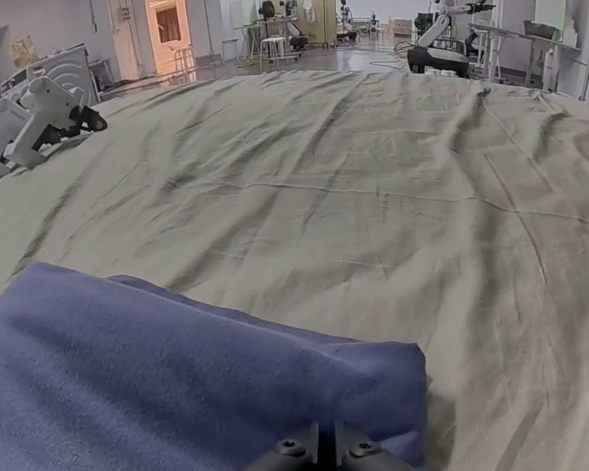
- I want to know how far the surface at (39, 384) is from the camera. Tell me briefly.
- The z-distance from the camera to the surface at (39, 384) is 10.0 cm.
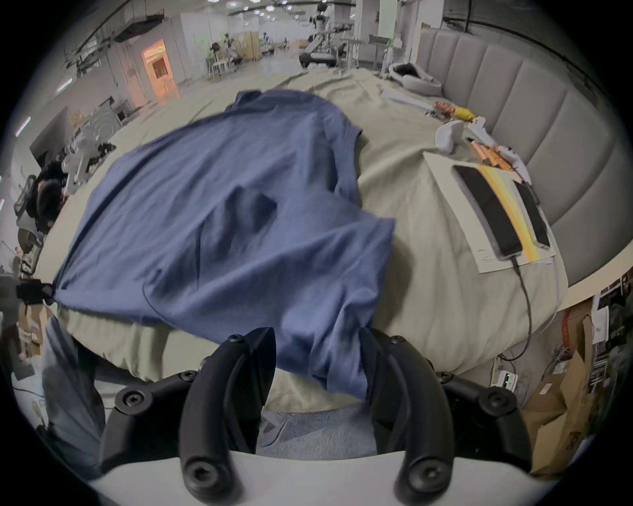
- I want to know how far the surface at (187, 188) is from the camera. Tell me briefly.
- The z-distance from the camera to the surface at (187, 188) is 21.4 cm.
